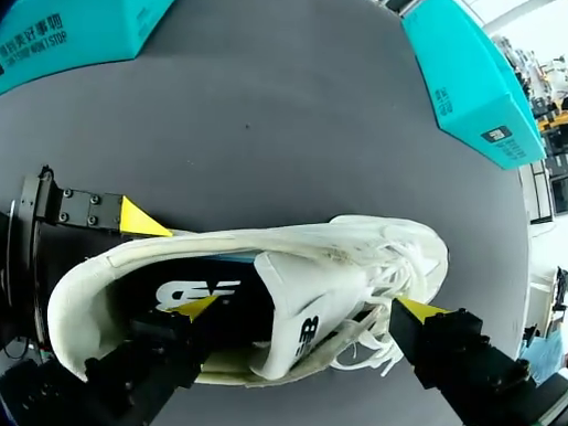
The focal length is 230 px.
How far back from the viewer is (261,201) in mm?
189

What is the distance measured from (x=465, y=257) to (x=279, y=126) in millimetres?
329

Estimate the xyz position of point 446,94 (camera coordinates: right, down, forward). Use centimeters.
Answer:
(25.0, -19.2, 26.4)

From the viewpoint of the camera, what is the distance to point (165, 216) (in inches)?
6.44

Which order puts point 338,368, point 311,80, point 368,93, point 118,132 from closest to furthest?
point 118,132 < point 338,368 < point 311,80 < point 368,93

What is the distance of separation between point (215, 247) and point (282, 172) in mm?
117

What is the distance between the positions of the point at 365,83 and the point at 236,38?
6.64 inches

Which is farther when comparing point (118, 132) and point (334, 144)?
point (334, 144)

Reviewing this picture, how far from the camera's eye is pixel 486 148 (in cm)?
31.2

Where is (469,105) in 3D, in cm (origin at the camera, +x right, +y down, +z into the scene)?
(26.2, -15.9, 22.7)

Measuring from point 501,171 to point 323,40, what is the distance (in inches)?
20.42

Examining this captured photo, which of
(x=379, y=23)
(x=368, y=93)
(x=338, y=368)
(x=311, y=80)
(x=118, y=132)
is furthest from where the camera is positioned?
(x=379, y=23)

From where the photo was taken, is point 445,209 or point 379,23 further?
point 379,23

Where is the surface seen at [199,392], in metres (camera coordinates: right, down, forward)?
(-0.078, 0.152, 0.146)

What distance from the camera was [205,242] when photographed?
95 mm

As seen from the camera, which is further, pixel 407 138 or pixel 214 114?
pixel 407 138

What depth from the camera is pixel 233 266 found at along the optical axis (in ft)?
0.451

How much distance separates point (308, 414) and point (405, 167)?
0.987 ft

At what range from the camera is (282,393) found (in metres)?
0.167

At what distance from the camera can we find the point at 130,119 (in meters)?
0.161

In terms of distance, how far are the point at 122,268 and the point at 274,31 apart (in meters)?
0.286

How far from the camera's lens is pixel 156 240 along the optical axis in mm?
91

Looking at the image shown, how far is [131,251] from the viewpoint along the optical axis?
0.085 metres
